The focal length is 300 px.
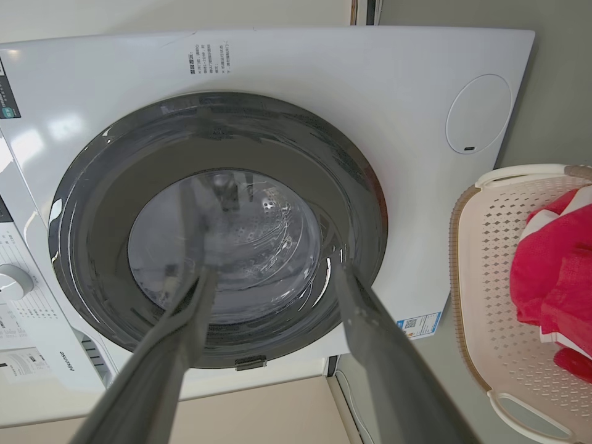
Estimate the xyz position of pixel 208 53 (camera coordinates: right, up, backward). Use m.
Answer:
(-0.093, 0.180, -0.312)

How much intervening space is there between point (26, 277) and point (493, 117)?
2.207 feet

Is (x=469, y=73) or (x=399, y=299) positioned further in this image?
(x=399, y=299)

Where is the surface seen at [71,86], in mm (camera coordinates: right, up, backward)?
(-240, 146, -299)

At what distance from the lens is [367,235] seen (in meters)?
0.430

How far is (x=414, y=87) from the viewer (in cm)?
37.8

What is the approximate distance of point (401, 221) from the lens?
1.550 feet

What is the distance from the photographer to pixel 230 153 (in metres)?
0.353

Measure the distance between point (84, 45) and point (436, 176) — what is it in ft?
1.515

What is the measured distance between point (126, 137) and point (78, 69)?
87mm

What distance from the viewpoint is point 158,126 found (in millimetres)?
310

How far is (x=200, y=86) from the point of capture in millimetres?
326

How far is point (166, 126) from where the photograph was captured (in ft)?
1.027

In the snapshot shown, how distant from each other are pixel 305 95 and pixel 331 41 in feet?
0.206

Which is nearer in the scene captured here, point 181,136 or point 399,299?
point 181,136

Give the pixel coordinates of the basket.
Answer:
(488,259)

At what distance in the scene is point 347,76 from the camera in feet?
1.163
